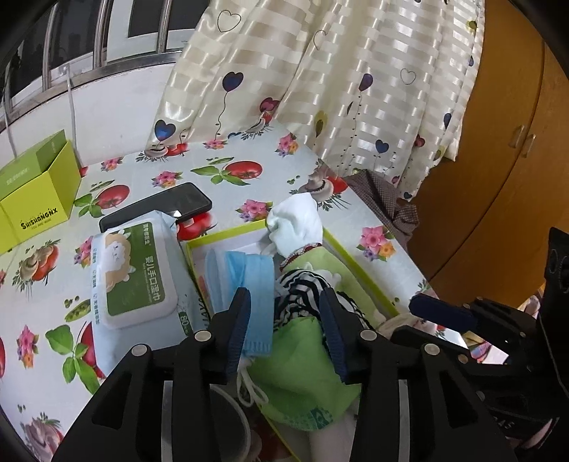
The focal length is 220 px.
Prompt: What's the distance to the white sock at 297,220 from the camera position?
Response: About 23 cm

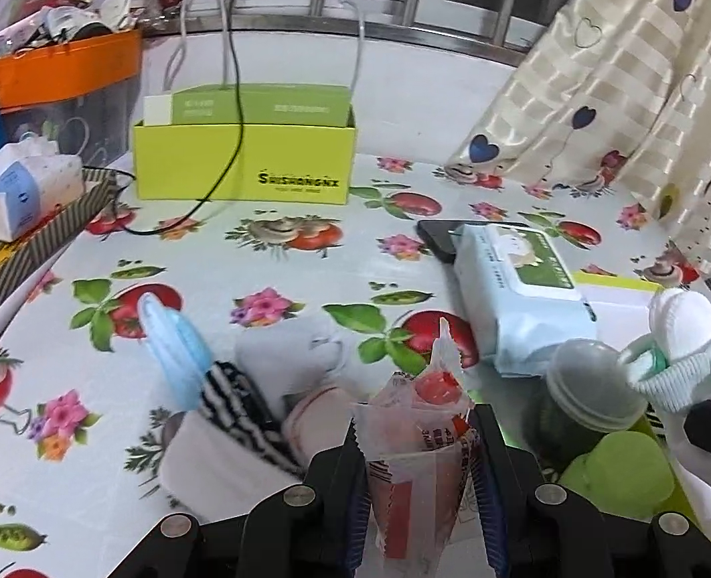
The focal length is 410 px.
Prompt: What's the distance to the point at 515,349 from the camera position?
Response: About 26 cm

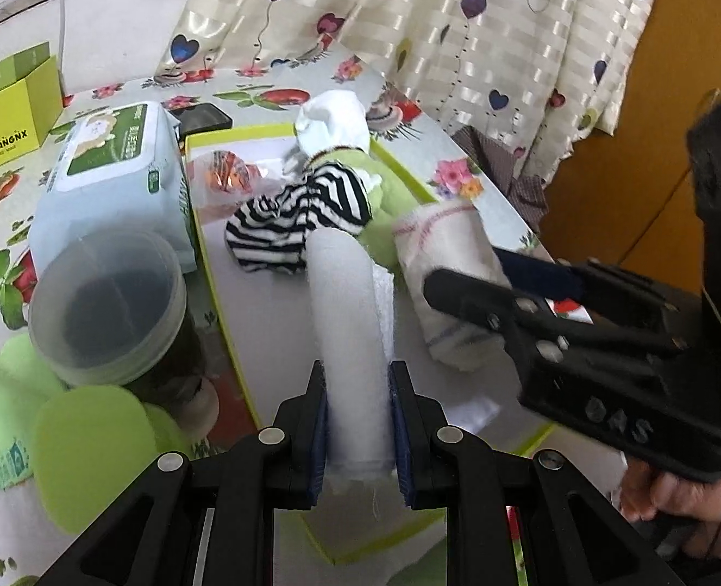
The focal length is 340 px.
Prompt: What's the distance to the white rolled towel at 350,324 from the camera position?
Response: About 11 cm

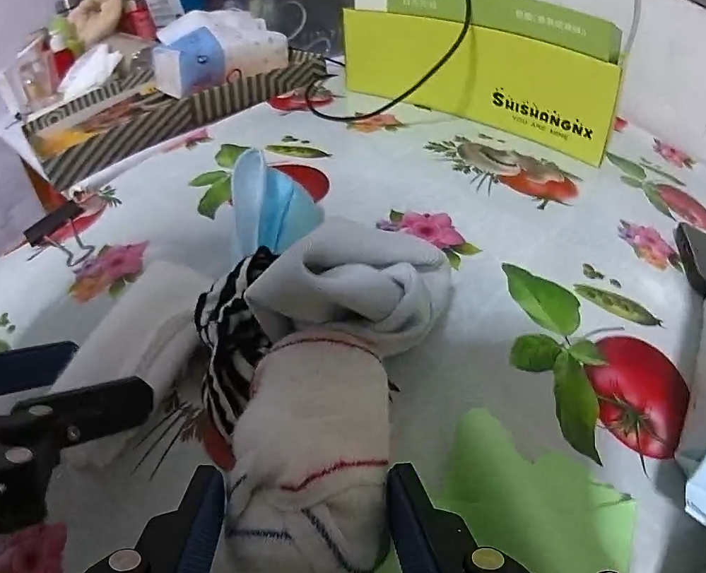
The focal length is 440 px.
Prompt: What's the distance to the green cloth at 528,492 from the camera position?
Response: About 12 cm

